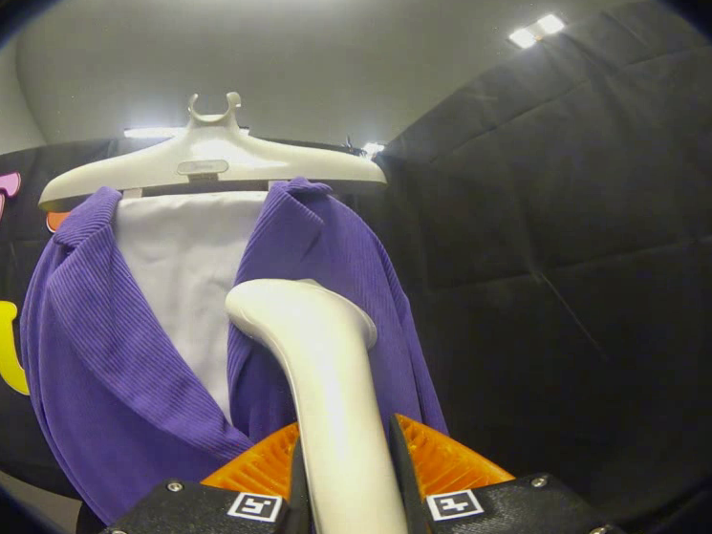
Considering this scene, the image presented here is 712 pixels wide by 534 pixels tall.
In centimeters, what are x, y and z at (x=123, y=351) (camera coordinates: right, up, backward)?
(-15.0, -6.0, -15.4)

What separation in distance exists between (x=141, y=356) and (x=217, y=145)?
0.763 ft

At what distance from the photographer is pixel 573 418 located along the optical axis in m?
0.425

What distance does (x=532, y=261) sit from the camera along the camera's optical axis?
1.849 ft

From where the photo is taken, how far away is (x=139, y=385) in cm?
14.8

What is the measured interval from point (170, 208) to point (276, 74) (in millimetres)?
2180

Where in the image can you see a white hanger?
[212, 160]

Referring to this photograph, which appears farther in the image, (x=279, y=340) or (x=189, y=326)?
(x=189, y=326)

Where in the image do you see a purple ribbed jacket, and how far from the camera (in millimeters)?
(107, 374), 138 millimeters

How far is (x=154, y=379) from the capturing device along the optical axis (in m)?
0.157

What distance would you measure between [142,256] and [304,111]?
2517mm

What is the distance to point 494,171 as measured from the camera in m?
0.648

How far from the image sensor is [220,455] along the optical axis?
14.3cm

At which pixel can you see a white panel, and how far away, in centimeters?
[183,280], 21.4 centimeters

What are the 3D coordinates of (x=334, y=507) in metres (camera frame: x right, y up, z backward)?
(-0.007, -0.088, -0.071)

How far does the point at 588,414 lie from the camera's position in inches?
15.79

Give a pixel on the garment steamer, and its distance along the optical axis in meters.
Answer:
[326, 385], 0.114 meters

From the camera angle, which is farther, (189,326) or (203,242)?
(203,242)

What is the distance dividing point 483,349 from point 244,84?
7.616 ft

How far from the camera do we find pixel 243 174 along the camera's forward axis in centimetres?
27.2
